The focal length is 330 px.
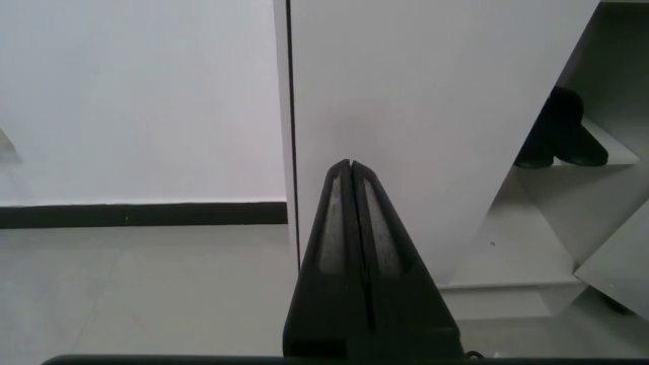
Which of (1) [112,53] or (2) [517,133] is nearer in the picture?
(2) [517,133]

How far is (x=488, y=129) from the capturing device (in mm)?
325

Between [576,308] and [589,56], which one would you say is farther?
[576,308]

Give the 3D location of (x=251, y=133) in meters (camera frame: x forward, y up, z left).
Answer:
(0.652, 0.105, 0.139)

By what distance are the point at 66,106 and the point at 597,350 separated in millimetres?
1087

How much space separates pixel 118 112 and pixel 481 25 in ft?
2.018

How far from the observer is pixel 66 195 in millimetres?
744

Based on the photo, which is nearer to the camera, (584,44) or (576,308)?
(584,44)

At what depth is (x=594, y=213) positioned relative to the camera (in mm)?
548

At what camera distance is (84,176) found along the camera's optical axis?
71.2 cm

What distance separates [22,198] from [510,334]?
1.081m

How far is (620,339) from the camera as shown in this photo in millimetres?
649

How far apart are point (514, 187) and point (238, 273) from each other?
62.7 cm

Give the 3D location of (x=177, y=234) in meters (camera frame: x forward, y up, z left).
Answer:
(0.800, -0.115, 0.350)

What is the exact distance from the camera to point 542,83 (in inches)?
11.59

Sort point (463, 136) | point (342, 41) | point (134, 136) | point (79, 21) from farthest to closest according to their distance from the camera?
point (134, 136)
point (79, 21)
point (463, 136)
point (342, 41)

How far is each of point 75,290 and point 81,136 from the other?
325 mm

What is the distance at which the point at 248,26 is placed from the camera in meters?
0.518

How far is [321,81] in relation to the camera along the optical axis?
0.276 m

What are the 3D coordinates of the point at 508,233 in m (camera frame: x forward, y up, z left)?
(0.632, -0.089, -0.353)

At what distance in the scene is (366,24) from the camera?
0.247 m

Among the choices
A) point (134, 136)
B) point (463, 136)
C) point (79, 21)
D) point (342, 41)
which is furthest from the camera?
point (134, 136)

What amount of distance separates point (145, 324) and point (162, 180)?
0.965 ft
